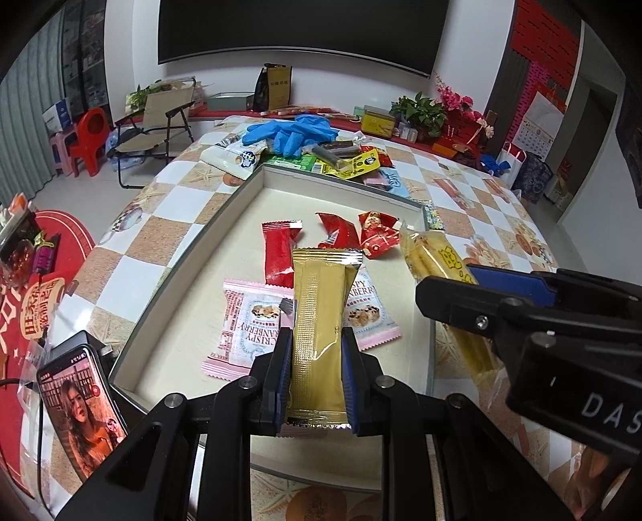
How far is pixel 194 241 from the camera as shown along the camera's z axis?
0.20 metres

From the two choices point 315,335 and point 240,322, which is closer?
point 315,335

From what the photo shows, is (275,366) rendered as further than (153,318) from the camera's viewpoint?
No

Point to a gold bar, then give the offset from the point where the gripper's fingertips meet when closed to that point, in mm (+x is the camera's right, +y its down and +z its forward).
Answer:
(318,320), offset (2, -13, -16)

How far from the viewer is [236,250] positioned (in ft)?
0.77

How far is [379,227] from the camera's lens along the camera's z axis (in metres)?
0.24

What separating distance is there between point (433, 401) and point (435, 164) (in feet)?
1.68

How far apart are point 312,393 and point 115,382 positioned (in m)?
0.14

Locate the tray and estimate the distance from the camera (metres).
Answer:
(192, 256), 0.195 metres

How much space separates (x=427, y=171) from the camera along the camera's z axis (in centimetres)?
41.3

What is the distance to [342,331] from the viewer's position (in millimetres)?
113

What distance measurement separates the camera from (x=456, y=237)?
0.976 ft

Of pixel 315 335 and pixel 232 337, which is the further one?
pixel 232 337

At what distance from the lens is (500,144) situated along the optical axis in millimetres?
1126

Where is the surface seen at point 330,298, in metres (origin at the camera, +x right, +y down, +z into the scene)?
(0.007, 0.012, 0.120)

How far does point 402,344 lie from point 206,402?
164mm

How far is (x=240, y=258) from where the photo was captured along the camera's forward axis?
228mm

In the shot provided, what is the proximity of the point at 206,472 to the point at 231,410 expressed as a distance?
2.4cm

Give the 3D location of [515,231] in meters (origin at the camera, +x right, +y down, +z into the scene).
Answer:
(0.374, -0.078, 0.344)
